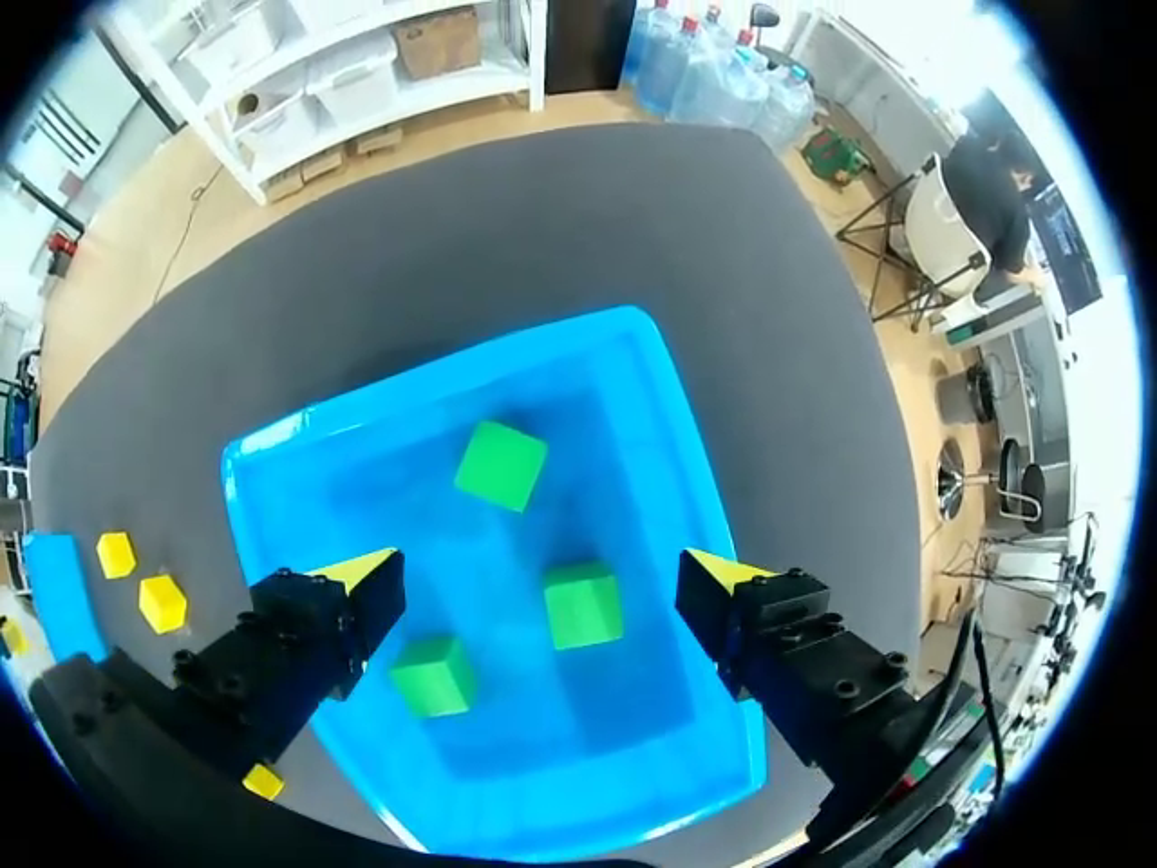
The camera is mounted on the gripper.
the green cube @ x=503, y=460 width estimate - 3 centimeters
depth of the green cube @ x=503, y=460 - 15 centimeters
